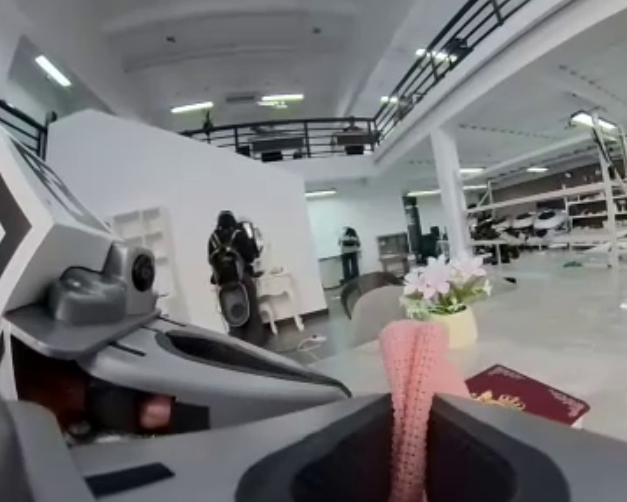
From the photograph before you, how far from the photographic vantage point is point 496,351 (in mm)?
395

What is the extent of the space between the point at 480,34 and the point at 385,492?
153.51 inches

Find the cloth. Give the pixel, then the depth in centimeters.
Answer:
(413, 394), 8.4 centimeters

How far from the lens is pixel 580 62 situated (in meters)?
1.51

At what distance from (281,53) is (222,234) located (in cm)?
366.2

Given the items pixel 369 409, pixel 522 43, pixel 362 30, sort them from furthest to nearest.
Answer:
1. pixel 362 30
2. pixel 522 43
3. pixel 369 409

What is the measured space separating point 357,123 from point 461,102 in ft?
10.71

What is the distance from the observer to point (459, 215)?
119.32 inches

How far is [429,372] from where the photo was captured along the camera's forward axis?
0.280ft

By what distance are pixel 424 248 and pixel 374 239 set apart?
1102 millimetres

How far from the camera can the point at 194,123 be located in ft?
18.87

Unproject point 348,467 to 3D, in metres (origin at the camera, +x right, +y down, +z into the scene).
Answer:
(0.005, 0.063, 0.065)

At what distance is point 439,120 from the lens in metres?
3.01

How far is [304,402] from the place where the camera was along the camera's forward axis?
103 mm

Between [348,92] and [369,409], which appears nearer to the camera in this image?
[369,409]

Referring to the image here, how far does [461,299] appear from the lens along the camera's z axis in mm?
459

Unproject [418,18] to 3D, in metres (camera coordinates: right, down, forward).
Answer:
(1.256, -3.564, 3.072)

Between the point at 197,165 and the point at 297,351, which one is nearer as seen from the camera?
the point at 297,351
